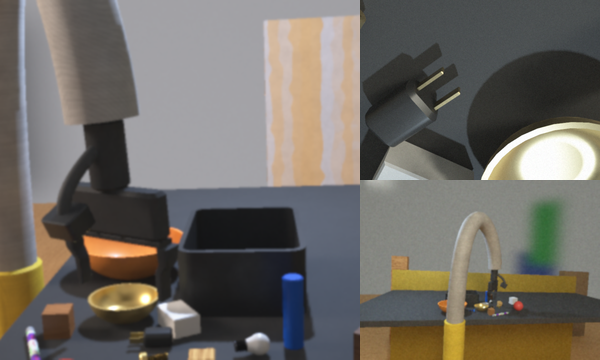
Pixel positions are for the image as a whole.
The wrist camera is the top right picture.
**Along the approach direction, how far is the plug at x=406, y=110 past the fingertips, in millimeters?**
44

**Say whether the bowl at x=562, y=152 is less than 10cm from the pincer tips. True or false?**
true

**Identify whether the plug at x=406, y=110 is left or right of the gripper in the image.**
left

